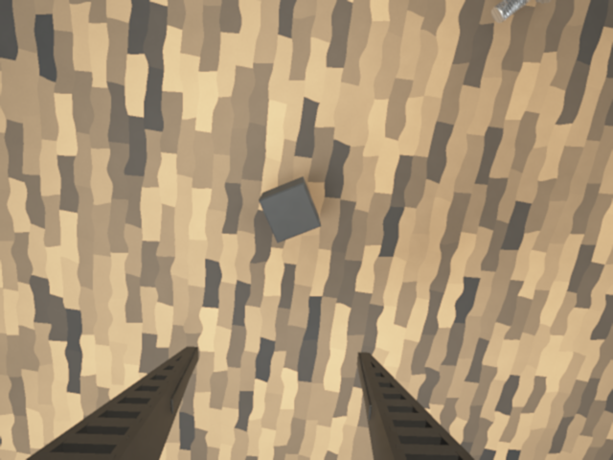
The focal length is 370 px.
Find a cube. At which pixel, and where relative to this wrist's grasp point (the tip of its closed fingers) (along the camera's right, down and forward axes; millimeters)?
(289, 210), offset (5, -67, 12)

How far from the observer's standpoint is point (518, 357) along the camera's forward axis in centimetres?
23.3

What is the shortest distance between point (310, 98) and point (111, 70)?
3.92 inches

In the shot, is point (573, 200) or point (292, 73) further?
point (573, 200)

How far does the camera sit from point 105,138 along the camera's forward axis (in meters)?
0.19

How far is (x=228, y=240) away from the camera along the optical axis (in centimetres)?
20.8

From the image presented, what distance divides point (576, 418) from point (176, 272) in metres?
0.27

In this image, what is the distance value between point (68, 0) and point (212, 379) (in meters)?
0.22

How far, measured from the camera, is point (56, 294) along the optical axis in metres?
0.21

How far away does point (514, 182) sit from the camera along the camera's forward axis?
7.99 inches

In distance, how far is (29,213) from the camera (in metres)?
0.20

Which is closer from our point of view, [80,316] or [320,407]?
[80,316]

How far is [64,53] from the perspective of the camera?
182 millimetres

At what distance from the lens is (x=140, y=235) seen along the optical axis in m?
0.21

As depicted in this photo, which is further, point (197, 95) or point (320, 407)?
point (320, 407)

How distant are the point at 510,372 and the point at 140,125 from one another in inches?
10.32

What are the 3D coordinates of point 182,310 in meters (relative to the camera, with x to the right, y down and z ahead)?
(-0.073, 0.047, 0.219)

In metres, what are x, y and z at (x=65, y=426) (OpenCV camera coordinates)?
(-0.155, 0.127, 0.240)
